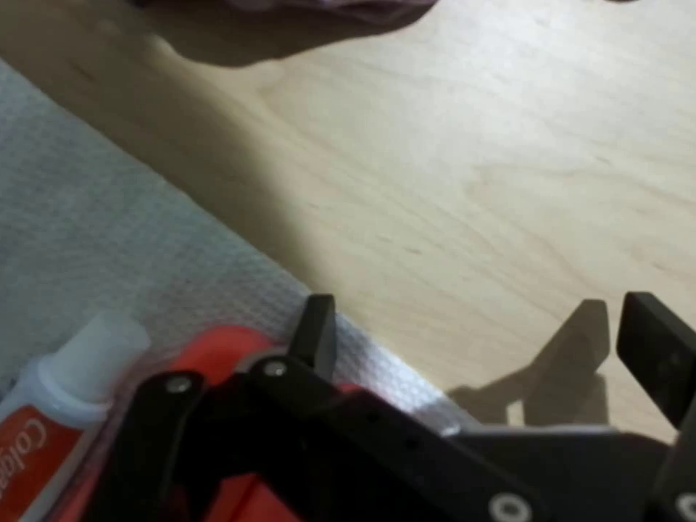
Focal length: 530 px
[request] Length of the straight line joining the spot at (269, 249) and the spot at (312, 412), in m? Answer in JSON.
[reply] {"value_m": 0.081}
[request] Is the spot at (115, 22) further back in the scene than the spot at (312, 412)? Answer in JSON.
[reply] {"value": true}
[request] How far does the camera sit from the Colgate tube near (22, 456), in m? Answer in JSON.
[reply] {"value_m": 0.150}
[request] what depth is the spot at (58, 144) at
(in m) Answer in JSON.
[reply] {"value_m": 0.159}
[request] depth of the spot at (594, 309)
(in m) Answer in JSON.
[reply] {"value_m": 0.175}
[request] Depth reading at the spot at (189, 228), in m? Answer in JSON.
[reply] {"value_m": 0.166}
